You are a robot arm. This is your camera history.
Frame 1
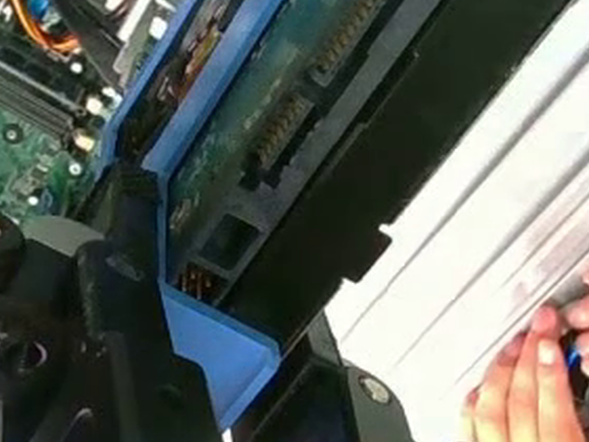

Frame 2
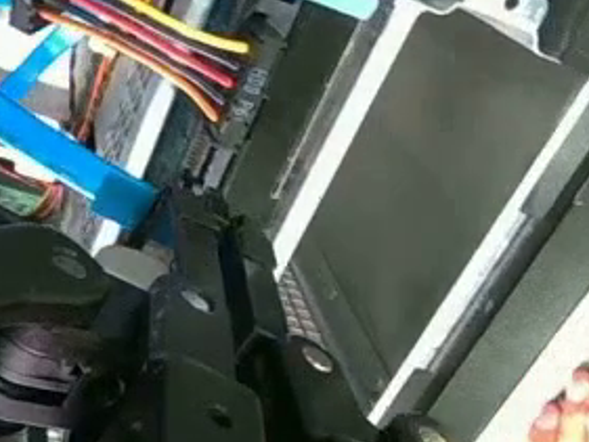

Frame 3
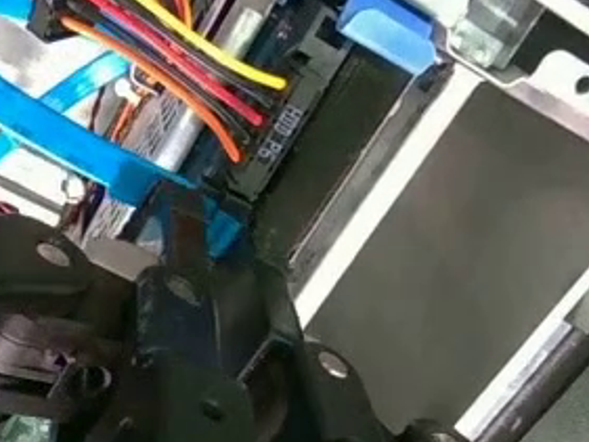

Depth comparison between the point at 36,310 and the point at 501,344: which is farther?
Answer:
the point at 501,344
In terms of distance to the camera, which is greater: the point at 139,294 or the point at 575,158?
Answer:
the point at 575,158
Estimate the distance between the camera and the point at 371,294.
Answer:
0.283 m
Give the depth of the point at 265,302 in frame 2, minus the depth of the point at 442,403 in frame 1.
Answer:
-0.424 m
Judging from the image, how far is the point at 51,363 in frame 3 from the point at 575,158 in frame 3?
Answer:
0.142 m
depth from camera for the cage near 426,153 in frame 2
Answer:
0.263 m
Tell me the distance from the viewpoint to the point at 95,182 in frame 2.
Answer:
0.150 m
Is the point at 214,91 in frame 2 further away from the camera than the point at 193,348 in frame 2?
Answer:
yes
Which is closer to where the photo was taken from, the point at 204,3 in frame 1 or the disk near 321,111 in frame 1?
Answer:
the disk near 321,111 in frame 1
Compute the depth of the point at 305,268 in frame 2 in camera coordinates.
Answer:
0.322 m
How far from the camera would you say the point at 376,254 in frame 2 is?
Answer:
0.277 m
